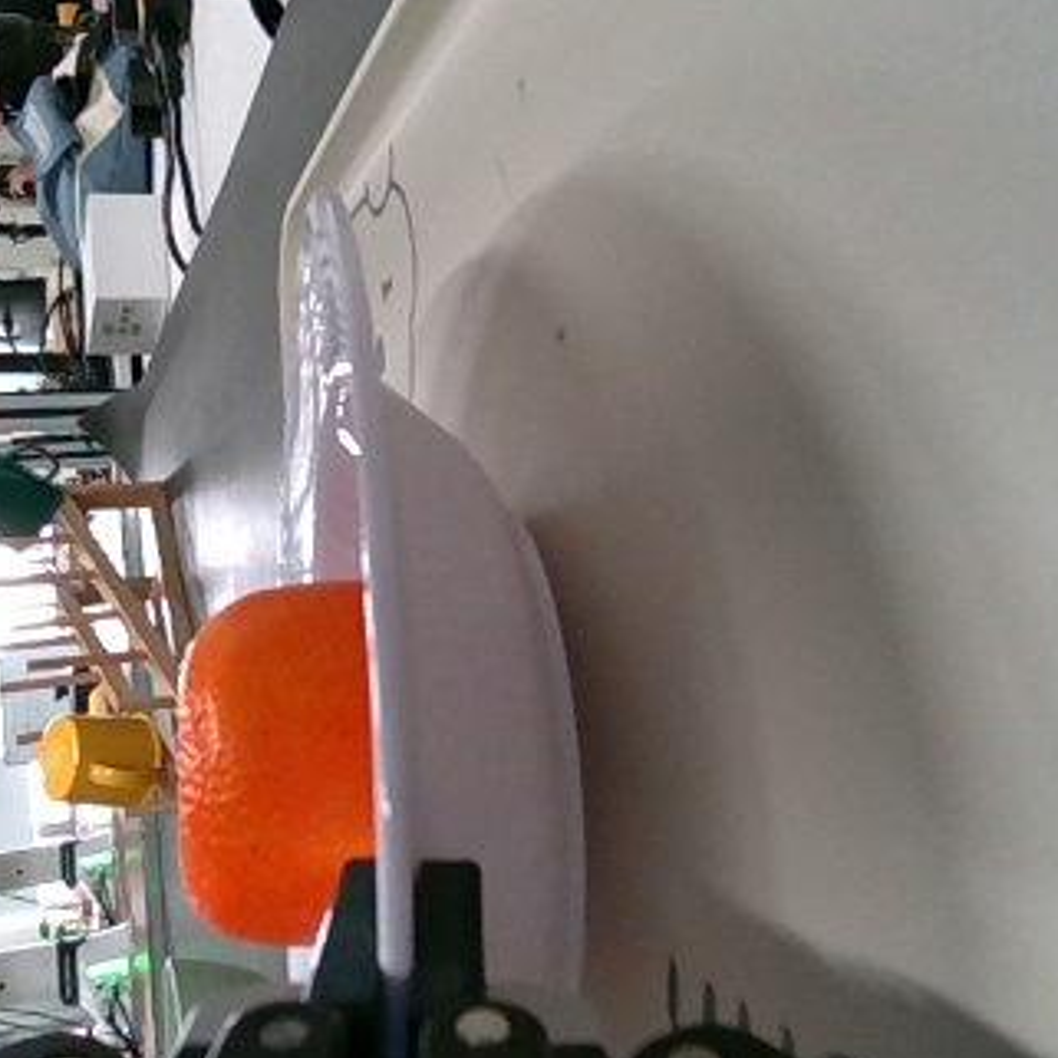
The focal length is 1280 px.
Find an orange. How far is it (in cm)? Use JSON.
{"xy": [271, 736], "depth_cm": 20.0}
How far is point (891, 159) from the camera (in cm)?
13.2
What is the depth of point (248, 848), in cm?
20.0
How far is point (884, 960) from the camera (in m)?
0.14
